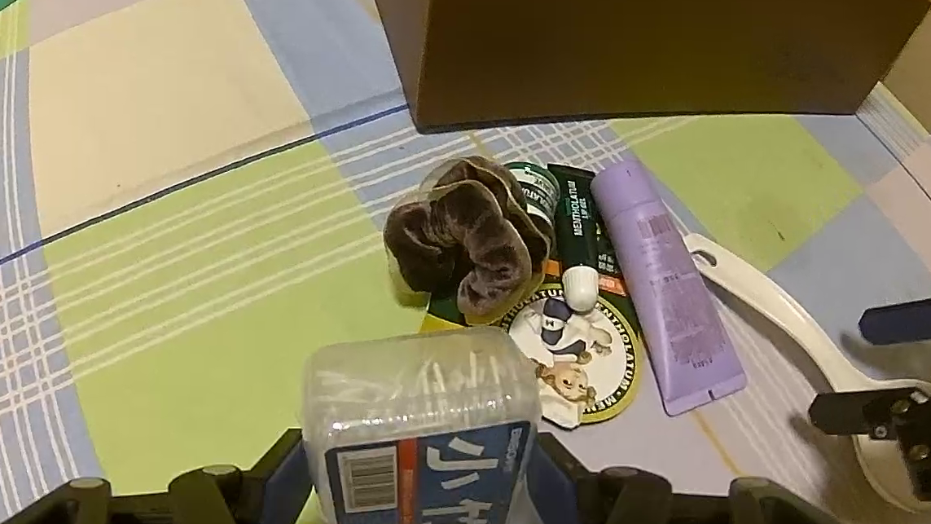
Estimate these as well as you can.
Would a 2.7 centimetres gap between the fingers be wide enough for the brown scrunchie?
=> no
To move the brown scrunchie located at <472, 235> onto the spot where the brown box located at <530, 15> is, which way and how far in camera left/right, up/down and forward/back?
=> right: 2.8 centimetres; up: 9.5 centimetres; forward: 3.2 centimetres
